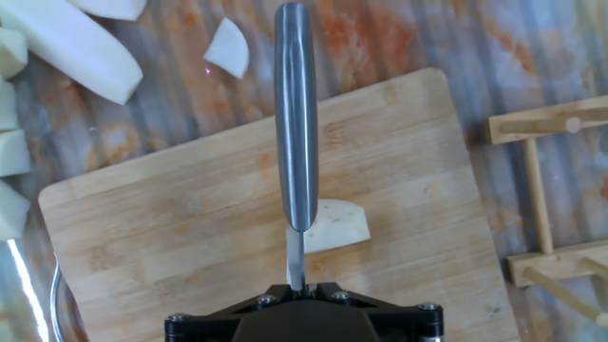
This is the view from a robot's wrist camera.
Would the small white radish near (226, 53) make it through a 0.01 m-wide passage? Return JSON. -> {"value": false}
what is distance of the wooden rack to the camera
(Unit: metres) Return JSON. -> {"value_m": 0.330}
